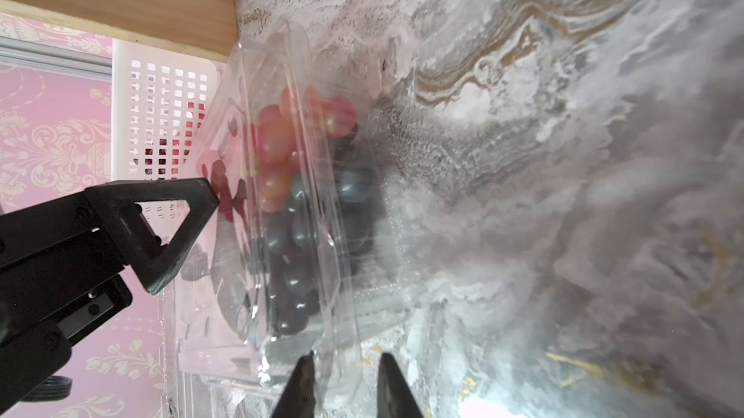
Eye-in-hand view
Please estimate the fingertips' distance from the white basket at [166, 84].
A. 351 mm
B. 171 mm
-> A
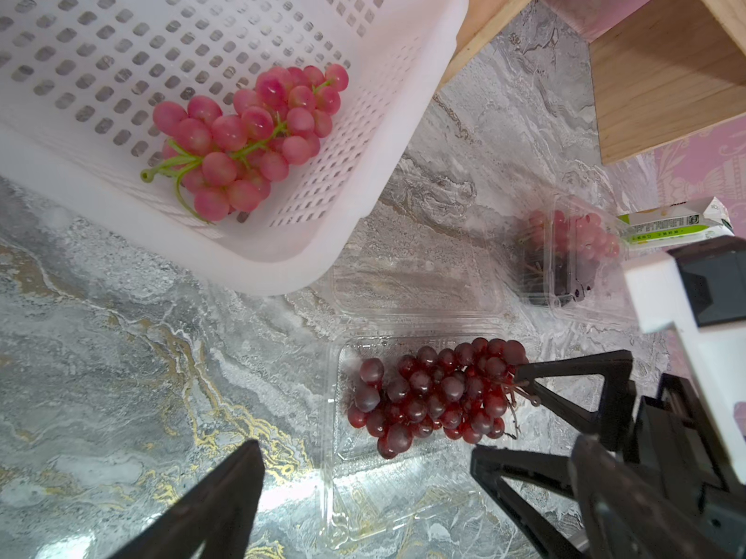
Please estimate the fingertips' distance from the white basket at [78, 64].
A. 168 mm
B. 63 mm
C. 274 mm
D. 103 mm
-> C
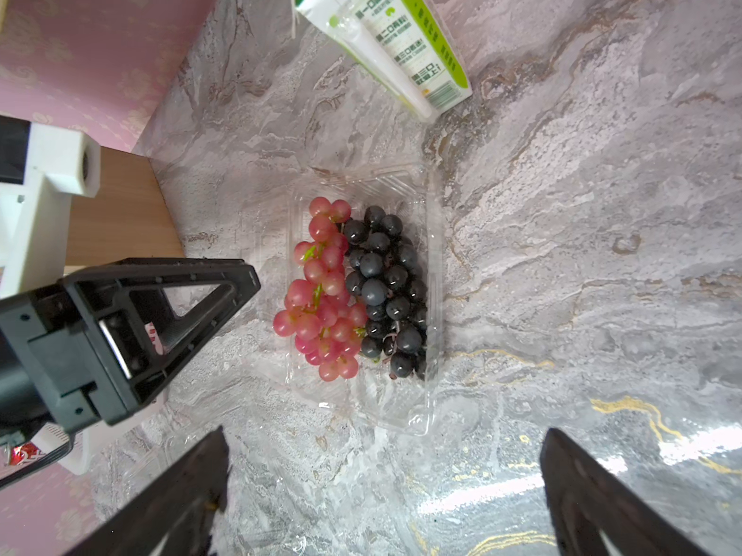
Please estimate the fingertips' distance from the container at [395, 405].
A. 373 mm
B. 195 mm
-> B
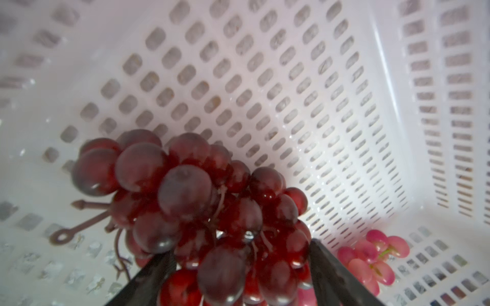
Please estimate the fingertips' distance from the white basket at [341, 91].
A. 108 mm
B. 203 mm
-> A
